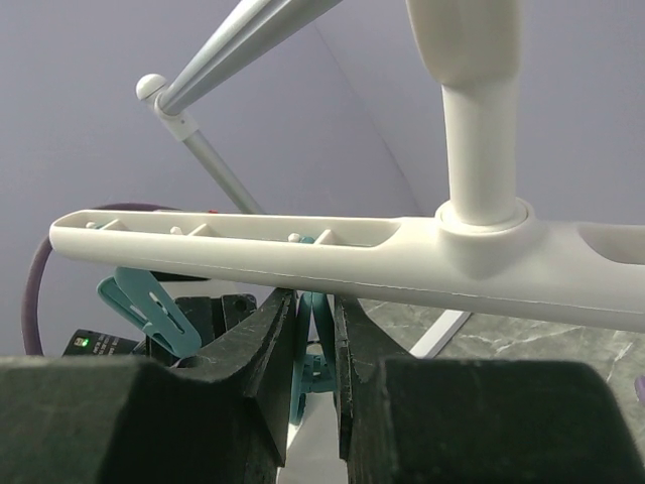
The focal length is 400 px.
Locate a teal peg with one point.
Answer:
(314, 344)

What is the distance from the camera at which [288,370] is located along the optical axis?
10.6cm

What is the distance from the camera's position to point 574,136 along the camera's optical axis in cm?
43.0

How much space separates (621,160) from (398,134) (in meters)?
0.39

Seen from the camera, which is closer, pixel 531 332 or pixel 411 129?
pixel 531 332

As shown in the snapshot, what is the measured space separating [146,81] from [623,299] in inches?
15.76

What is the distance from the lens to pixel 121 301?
0.18 meters

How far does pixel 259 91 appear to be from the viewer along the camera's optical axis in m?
0.68

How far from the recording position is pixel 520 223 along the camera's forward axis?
97 millimetres

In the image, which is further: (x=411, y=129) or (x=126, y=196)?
(x=411, y=129)

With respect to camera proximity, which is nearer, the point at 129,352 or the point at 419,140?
the point at 129,352

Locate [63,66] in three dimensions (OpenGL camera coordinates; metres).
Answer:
(-0.370, 0.241, -0.545)

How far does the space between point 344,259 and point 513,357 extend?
0.54 meters

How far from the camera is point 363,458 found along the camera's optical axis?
0.05 meters

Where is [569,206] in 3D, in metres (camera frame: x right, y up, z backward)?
(0.311, 0.044, -0.511)

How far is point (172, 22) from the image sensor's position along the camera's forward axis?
1.935ft

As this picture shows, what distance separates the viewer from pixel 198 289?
0.795 ft

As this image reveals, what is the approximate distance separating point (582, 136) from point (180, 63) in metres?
0.56
